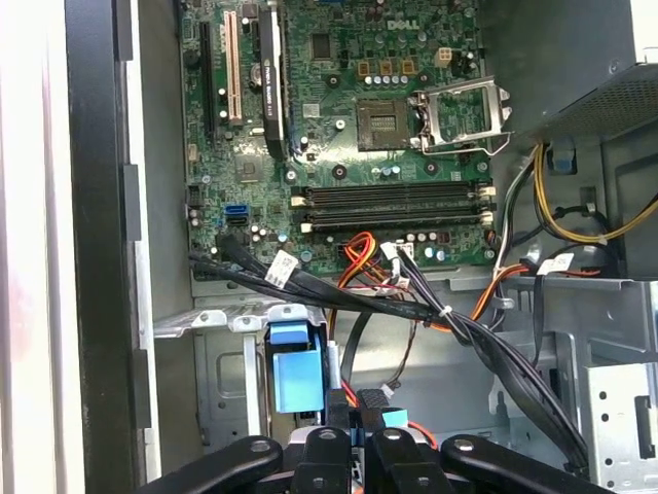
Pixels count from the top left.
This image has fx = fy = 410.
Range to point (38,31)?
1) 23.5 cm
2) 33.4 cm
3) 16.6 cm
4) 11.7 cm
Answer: 2
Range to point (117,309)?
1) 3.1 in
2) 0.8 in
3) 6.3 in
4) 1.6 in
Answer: 3
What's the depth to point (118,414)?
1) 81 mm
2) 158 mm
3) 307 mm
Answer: 2
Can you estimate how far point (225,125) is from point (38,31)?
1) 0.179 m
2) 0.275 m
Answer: 1
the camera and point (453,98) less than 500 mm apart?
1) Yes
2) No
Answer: 1
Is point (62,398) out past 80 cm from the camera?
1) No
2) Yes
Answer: 1
